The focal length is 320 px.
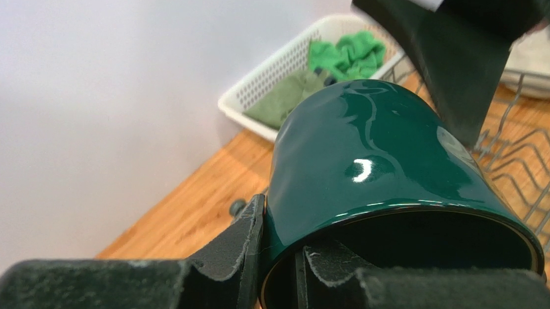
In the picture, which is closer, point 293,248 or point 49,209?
point 293,248

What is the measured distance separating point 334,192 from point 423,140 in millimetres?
37

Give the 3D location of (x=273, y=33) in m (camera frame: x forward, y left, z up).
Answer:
(0.693, 0.003, 0.258)

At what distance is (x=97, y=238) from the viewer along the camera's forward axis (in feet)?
2.012

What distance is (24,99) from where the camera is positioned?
469 mm

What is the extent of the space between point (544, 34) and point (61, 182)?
793mm

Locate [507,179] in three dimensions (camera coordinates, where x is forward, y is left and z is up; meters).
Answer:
(0.428, -0.317, -0.034)

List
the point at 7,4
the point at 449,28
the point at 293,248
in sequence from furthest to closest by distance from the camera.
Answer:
the point at 7,4 > the point at 449,28 > the point at 293,248

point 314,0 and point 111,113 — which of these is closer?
point 111,113

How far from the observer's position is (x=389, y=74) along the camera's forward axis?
56.4 centimetres

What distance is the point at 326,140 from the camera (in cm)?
11.3

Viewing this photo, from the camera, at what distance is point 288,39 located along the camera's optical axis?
0.724 metres

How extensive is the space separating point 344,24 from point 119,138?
519mm

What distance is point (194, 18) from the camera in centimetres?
57.7

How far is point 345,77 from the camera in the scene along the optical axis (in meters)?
0.624

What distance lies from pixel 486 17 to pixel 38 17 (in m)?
0.528

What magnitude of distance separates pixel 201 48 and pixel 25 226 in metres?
0.429

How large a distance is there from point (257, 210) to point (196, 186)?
0.560m

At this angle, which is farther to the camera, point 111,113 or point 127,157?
point 127,157

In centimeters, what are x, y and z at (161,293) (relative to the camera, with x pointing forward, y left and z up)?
(3.2, 1.1, -1.4)

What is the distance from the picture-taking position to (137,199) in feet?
2.087

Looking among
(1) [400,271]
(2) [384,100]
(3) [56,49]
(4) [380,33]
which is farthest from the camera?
(4) [380,33]

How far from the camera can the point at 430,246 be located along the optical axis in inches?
5.45
